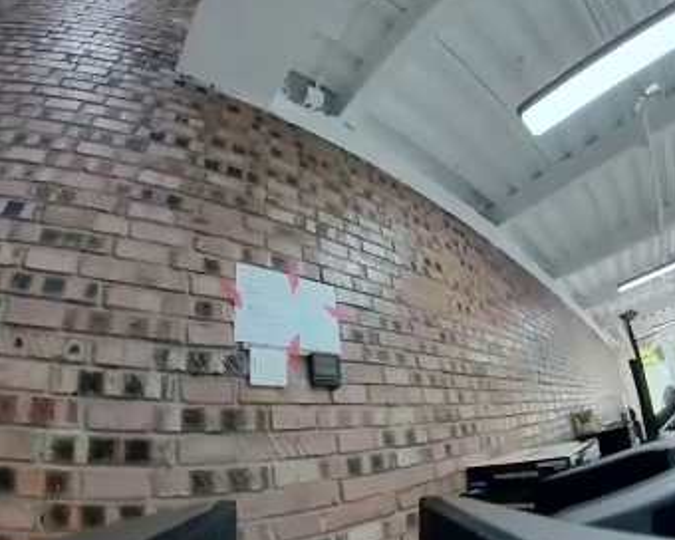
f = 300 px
Pixel 139,219 appears at a camera distance of 0.656 meters.
Pixel 76,221 appears at a camera distance of 0.561 meters.
The estimated distance from pixel 139,219 to pixel 491,247 is 2.028 meters.
In the real scene, pixel 493,116 and pixel 316,263 are separated by 1.616 meters, point to point.
In terms of distance to the camera, between pixel 491,247 and pixel 316,263 the larger belongs to pixel 491,247.
The depth gap between pixel 175,209 and the farther pixel 493,116 is 1.015 meters.
